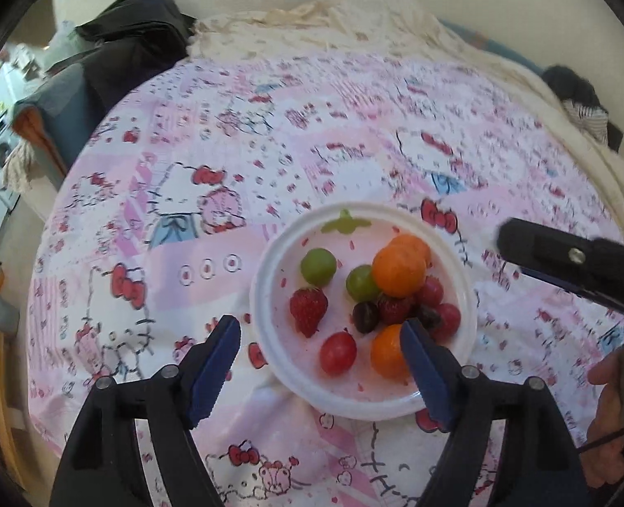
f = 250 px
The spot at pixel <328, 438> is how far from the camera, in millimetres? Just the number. 150
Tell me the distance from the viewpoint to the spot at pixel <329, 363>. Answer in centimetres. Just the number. 17.3
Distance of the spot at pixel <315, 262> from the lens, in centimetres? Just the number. 21.2
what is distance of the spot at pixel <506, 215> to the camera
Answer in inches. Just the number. 10.0
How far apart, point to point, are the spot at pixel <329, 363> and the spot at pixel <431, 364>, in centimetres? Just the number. 10.8
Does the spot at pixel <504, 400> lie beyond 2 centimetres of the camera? Yes.
